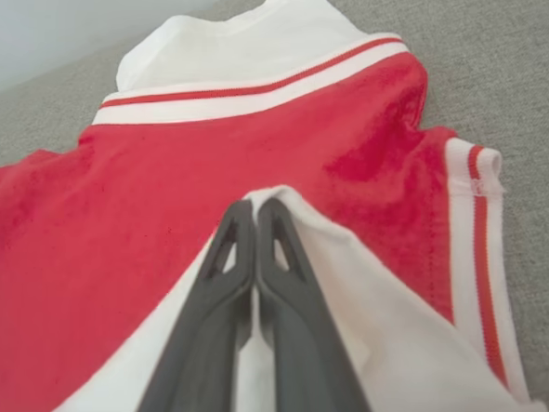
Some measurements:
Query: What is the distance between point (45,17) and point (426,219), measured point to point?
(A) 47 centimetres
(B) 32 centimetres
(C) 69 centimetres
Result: (A) 47 centimetres
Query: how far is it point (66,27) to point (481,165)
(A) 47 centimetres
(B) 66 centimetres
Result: (A) 47 centimetres
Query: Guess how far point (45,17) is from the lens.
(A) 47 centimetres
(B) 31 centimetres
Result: (A) 47 centimetres
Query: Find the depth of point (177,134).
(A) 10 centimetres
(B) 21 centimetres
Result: (B) 21 centimetres
